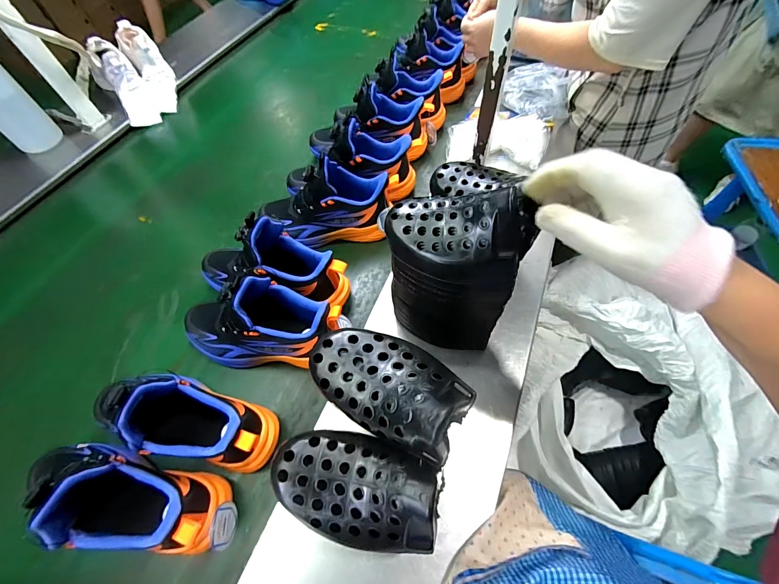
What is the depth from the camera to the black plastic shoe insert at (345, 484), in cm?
28.0
